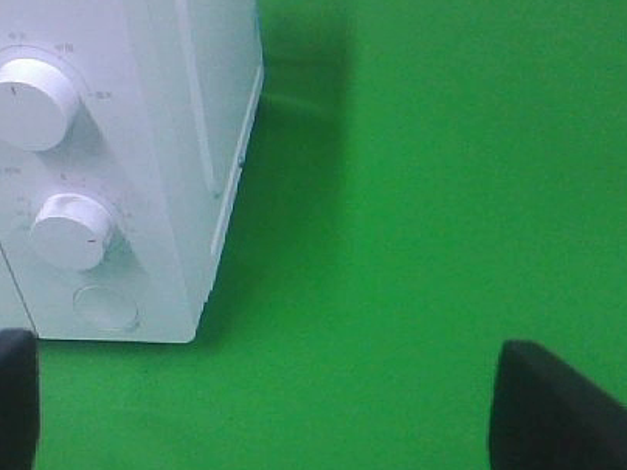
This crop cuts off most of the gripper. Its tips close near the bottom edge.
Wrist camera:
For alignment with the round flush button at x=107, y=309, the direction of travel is left.
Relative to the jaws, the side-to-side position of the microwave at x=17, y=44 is 10 centimeters to the left.
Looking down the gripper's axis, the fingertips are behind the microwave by 22 centimeters.
